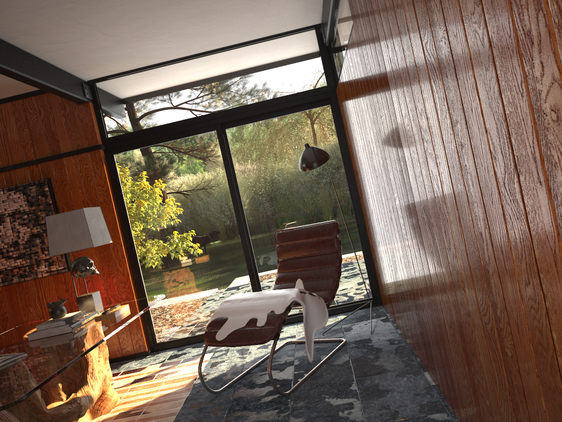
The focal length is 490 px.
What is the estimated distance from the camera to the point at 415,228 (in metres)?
2.19

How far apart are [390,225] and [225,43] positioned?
2386 mm

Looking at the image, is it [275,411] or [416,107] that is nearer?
[416,107]

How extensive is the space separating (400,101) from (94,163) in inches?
130

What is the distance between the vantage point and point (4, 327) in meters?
4.53

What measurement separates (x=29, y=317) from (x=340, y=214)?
303 centimetres

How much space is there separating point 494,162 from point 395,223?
1590mm

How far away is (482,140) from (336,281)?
2.52 metres

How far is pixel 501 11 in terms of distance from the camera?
0.93m

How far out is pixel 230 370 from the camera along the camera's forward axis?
353 cm

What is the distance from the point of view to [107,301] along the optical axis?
176 inches

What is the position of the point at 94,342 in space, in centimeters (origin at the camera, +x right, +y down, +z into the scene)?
(-94, 66, 246)

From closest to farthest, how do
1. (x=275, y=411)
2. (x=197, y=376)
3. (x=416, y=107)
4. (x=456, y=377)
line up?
1. (x=416, y=107)
2. (x=456, y=377)
3. (x=275, y=411)
4. (x=197, y=376)

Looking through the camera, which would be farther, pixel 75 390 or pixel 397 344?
pixel 397 344

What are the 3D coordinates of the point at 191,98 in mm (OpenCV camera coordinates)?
(-817, -1022, 4432)

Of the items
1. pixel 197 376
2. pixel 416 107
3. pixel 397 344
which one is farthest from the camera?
pixel 197 376

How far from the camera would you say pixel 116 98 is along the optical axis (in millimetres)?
4475

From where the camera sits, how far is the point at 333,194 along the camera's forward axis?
4436 mm

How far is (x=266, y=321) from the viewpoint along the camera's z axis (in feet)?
9.55

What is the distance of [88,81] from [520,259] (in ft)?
14.0

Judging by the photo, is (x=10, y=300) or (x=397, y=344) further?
(x=10, y=300)

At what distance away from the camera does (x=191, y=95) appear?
14.5 feet

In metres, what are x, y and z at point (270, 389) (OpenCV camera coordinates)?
(-0.07, 1.10, 3.00)
